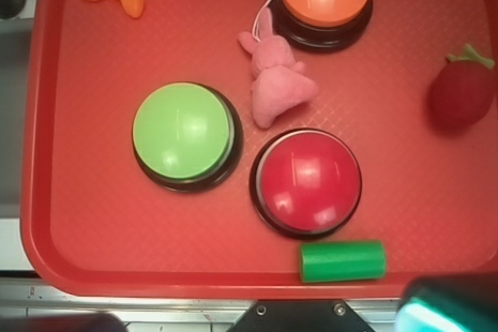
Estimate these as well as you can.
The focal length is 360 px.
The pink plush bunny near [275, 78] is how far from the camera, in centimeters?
24.7cm

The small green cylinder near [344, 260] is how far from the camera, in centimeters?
25.9cm

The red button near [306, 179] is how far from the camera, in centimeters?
24.9cm

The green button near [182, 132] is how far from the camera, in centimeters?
24.9cm

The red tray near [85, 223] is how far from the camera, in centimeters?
27.8cm

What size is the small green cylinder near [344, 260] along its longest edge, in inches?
2.5in

